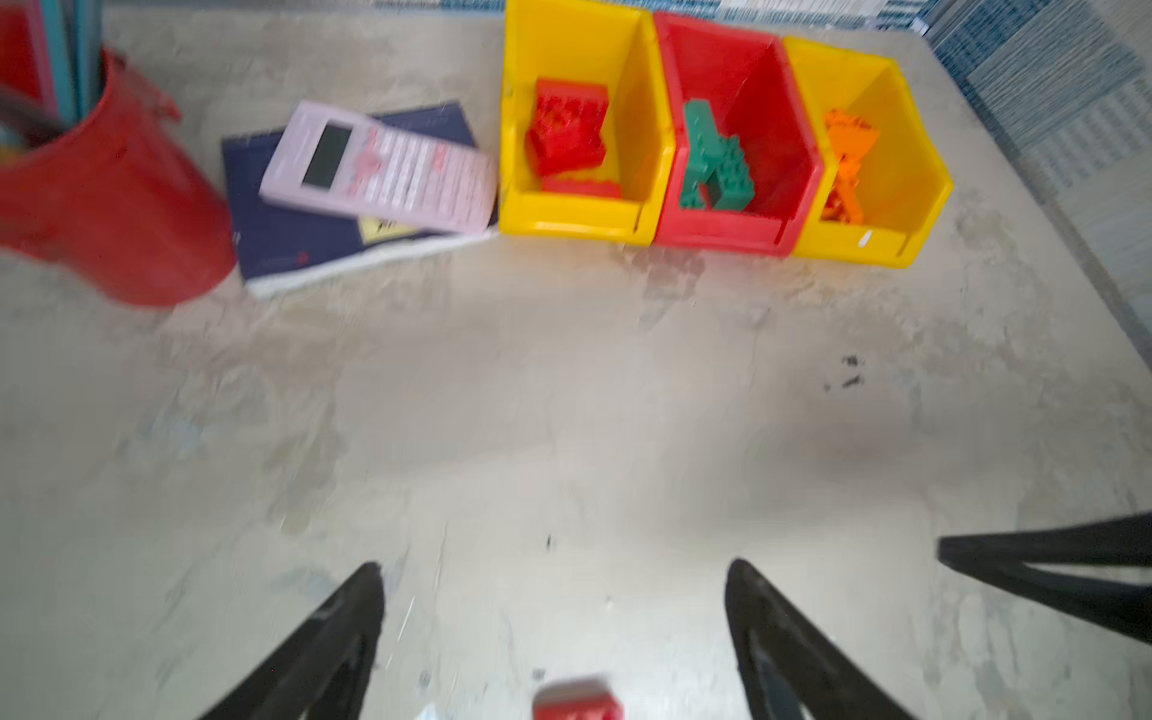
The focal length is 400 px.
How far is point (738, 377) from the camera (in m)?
0.320
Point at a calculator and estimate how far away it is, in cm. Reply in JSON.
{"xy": [350, 166], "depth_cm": 29.2}
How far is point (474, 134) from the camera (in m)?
0.354
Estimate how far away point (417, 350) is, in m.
0.282
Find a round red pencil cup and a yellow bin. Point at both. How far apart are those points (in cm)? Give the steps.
Round red pencil cup: pixel (110, 206), depth ≈ 19.8 cm
Yellow bin: pixel (578, 41), depth ≈ 33.8 cm
Offset across the image ≈ 29.7 cm
Depth offset = 33.8 - 19.8 = 14.0 cm
Distance = √(offset across the image² + depth offset²) = √(29.7² + 14.0²) = 32.8 cm
